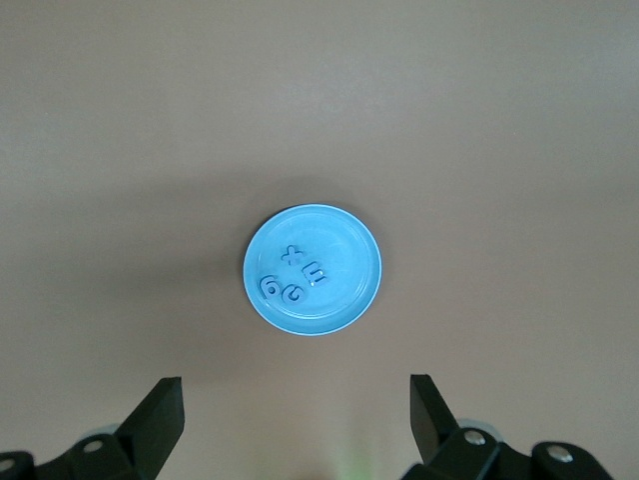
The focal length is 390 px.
Is the blue plate @ column 314, row 259 beyond where the jaws end up after a 17 centimetres advance along their pointing direction? (yes/no)
yes
How far across, left or right, is the blue plate @ column 314, row 259 from the jaws? Give it in centimetres.
0.3 centimetres right
